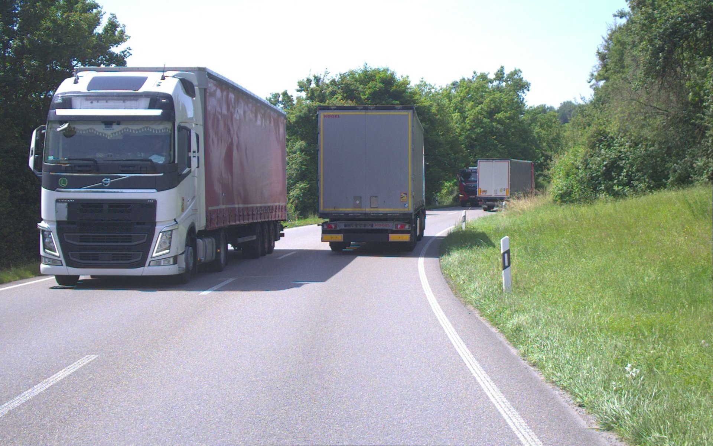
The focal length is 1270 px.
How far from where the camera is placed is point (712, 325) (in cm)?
1413

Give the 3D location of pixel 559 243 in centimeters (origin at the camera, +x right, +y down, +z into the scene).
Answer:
(511, 62, 3177)

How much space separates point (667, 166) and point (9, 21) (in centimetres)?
3059

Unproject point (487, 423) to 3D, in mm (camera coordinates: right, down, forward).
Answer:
(924, 1405, 8809)

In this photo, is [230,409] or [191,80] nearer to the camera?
[230,409]

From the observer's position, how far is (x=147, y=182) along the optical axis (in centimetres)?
2264

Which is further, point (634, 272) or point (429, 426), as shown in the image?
point (634, 272)

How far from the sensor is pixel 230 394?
10076 mm

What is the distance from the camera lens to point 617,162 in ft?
179

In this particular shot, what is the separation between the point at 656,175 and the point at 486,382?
43.7 meters

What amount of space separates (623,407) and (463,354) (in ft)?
14.0

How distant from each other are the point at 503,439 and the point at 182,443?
6.82 ft

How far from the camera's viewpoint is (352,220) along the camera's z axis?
33.3 m

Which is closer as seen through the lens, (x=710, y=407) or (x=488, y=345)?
(x=710, y=407)

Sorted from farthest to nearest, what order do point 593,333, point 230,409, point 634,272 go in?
1. point 634,272
2. point 593,333
3. point 230,409

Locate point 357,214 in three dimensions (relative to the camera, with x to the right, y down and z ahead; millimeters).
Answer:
(97, -110, 33056)

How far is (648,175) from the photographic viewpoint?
54009mm

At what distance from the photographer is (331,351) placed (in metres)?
13.0

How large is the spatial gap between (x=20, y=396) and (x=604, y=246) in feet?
62.8

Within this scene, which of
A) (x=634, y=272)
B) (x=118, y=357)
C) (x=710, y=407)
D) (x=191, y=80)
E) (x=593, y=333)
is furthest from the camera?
(x=191, y=80)

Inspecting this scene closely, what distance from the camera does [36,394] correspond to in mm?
9924

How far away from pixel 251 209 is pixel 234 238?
184 centimetres

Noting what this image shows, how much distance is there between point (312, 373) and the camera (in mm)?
11304
